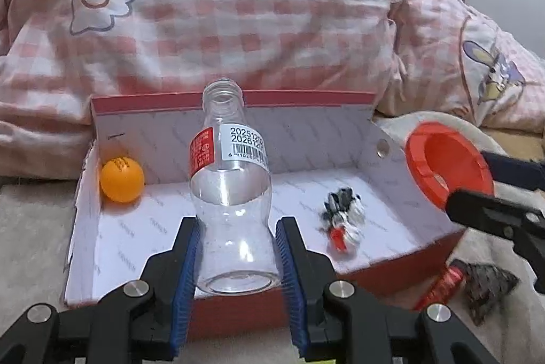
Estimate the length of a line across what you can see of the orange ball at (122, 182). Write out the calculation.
Actual size ≈ 3.8 cm
Opposite edges: (122, 157), (122, 202)
Size in the image = 202 − 157 = 45 px
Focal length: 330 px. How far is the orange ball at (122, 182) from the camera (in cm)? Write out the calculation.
Distance = focal length × actual size / size in the image = 330 × 3.8 / 45 = 27.9 cm
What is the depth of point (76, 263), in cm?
16.6
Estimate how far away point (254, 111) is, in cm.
29.2
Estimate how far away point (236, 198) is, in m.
0.11
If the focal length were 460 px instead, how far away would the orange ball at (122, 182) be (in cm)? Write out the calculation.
Distance = focal length × actual size / size in the image = 460 × 3.8 / 45 = 38.8 cm
